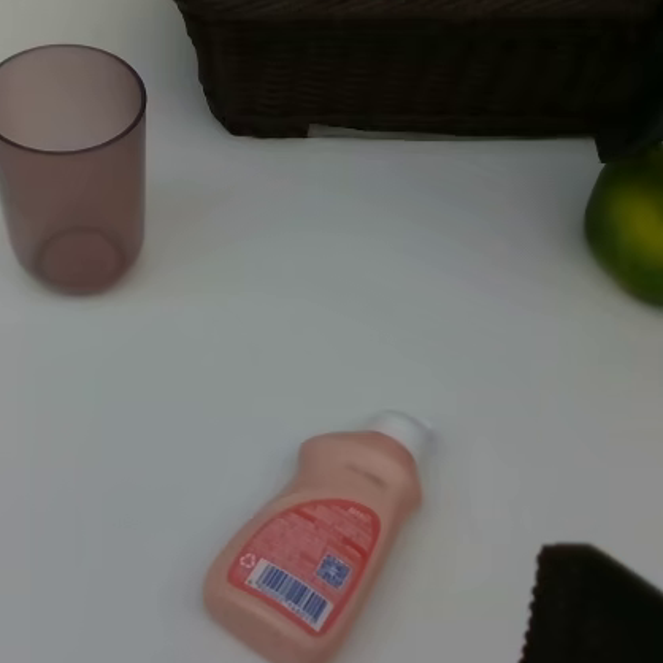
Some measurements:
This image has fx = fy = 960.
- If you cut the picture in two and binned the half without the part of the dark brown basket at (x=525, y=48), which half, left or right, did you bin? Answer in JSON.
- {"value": "left"}
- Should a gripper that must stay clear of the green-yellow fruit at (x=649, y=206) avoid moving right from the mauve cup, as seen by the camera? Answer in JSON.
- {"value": "yes"}
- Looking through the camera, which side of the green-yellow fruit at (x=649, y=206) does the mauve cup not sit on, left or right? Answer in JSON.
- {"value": "right"}
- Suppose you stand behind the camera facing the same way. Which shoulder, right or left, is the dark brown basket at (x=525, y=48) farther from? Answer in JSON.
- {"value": "left"}
